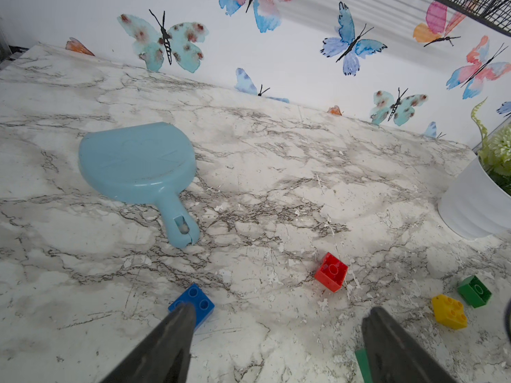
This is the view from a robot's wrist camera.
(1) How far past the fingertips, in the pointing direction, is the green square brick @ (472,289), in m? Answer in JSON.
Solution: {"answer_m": 0.18}
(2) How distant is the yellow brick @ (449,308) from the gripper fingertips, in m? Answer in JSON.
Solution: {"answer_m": 0.34}
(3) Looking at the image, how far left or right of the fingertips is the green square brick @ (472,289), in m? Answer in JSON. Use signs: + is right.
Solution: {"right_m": 0.29}
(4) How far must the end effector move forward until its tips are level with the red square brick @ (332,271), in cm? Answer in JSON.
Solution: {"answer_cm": 16}
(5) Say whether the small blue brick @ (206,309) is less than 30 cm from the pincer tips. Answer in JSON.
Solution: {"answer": true}
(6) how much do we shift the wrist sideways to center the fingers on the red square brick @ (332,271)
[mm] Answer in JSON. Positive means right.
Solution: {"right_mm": 72}
